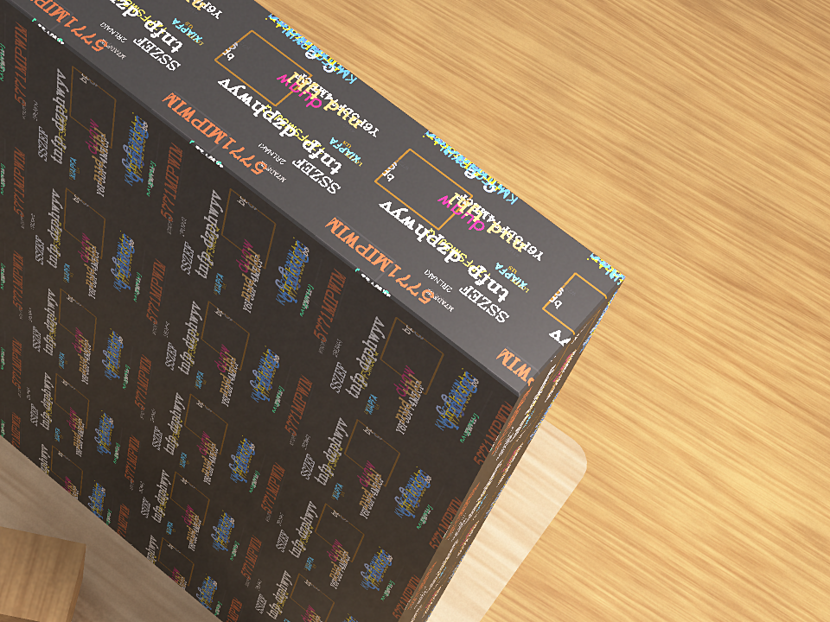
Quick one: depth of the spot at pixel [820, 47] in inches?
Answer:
40 inches.
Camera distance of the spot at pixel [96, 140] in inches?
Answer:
21 inches.
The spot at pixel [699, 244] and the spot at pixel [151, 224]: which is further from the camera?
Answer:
The spot at pixel [699, 244].
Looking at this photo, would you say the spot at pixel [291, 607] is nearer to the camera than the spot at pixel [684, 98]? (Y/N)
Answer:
Y.
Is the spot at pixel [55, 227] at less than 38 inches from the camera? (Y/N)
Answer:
Y.
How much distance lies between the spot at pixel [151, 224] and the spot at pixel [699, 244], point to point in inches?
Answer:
17 inches.
